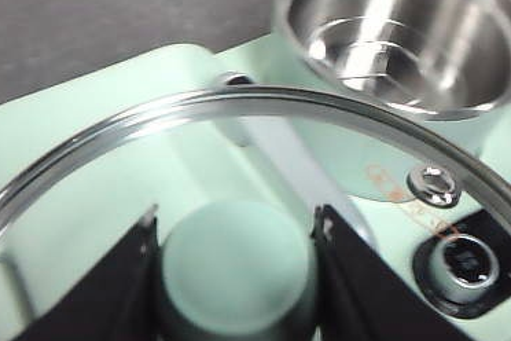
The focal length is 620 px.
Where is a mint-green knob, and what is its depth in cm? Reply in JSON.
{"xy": [236, 266], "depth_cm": 10.8}
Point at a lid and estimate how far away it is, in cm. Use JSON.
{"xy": [231, 187], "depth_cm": 35.0}
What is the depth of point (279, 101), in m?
0.187
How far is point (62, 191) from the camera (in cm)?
34.2
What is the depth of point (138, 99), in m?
0.389
